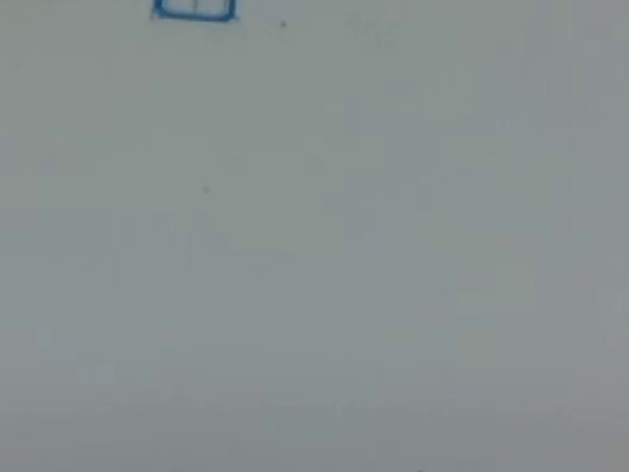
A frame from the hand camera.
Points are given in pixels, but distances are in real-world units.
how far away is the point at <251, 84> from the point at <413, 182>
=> about 0.05 m
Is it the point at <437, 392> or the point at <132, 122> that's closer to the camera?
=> the point at <437, 392>
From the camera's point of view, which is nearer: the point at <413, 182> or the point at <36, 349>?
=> the point at <36, 349>
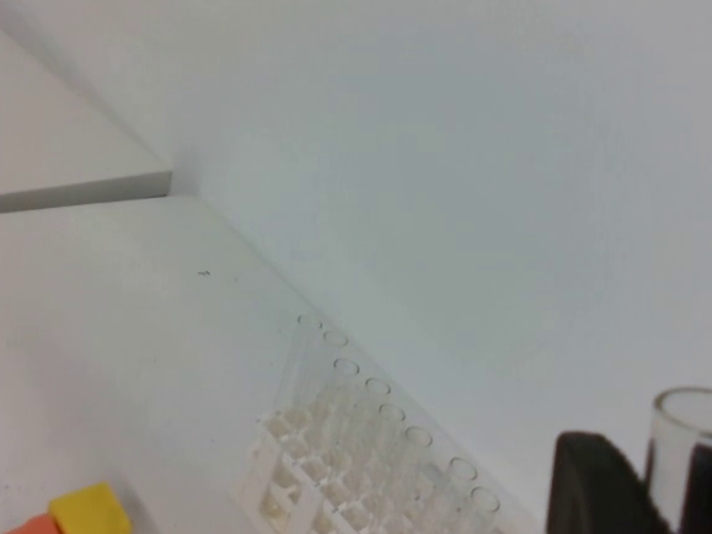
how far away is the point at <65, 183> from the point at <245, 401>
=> about 0.32 m
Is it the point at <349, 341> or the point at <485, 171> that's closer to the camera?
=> the point at <485, 171>
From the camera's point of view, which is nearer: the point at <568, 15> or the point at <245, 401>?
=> the point at <568, 15>
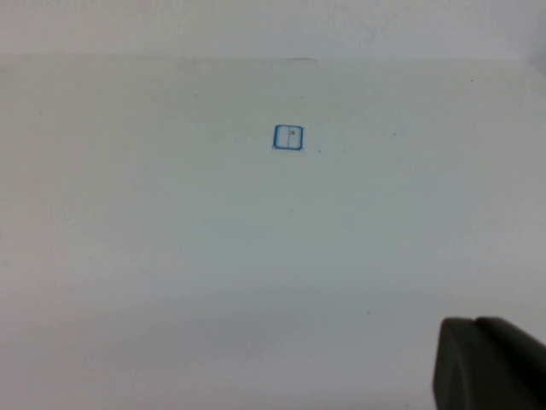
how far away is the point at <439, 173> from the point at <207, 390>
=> about 0.24 m
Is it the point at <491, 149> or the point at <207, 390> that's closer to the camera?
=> the point at <207, 390>
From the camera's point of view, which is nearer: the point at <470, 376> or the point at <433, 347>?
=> the point at <470, 376>
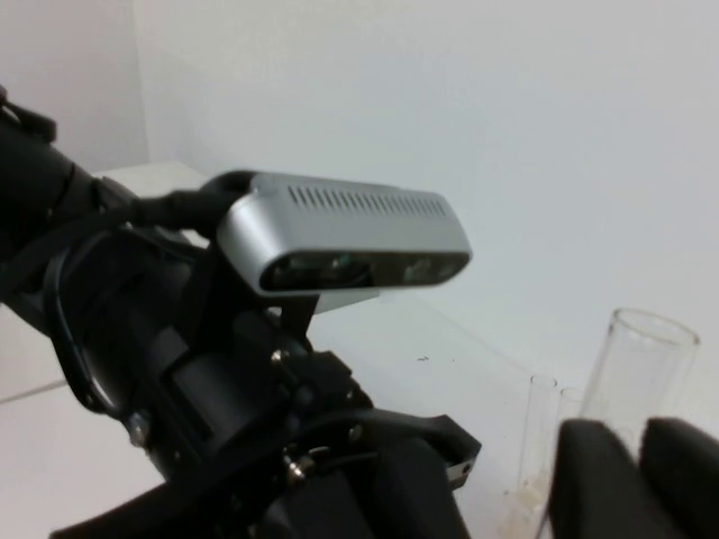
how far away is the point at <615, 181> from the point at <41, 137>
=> about 0.42 m
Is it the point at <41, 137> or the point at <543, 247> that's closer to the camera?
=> the point at <41, 137>
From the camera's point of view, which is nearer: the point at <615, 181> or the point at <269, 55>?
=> the point at <615, 181>
